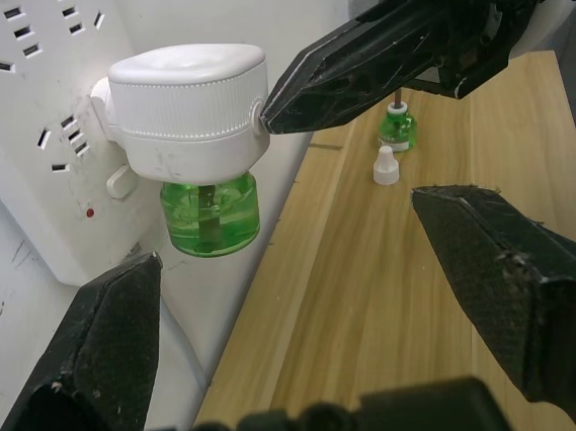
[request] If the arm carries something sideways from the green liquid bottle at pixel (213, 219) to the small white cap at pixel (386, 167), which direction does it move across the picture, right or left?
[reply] right
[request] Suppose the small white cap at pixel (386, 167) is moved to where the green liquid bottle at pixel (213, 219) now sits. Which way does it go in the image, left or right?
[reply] left
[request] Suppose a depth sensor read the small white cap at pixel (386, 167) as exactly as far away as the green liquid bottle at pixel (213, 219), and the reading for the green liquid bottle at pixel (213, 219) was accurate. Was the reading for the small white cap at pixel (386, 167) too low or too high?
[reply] too low
